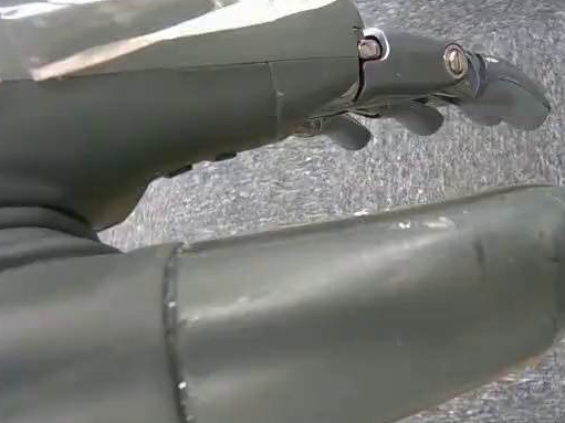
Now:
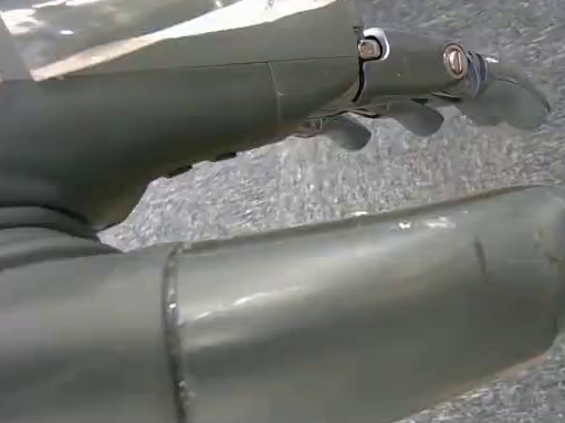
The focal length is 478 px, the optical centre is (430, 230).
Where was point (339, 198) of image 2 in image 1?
[403, 156]
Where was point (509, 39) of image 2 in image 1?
out of view
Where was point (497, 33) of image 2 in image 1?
out of view
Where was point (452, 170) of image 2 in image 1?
[527, 140]
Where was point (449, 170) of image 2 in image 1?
[523, 139]
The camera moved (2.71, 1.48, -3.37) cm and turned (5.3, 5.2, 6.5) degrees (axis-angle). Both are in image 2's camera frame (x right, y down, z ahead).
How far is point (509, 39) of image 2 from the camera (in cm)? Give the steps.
Same point in image 1: out of view, so can't triangulate
Estimated depth ~ 73.2 cm
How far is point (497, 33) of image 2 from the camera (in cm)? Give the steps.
Same point in image 1: out of view, so can't triangulate
Estimated depth ~ 74.4 cm
